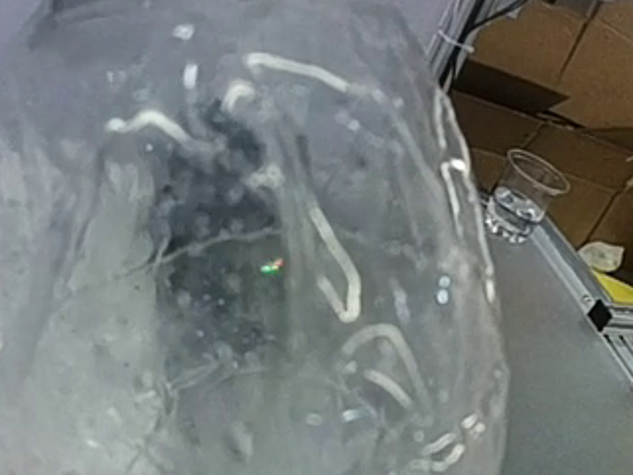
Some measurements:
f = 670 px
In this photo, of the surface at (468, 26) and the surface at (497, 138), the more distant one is the surface at (497, 138).
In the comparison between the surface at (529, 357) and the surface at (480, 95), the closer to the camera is the surface at (529, 357).
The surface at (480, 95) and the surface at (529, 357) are 5 feet apart.
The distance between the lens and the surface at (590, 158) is 8 feet.
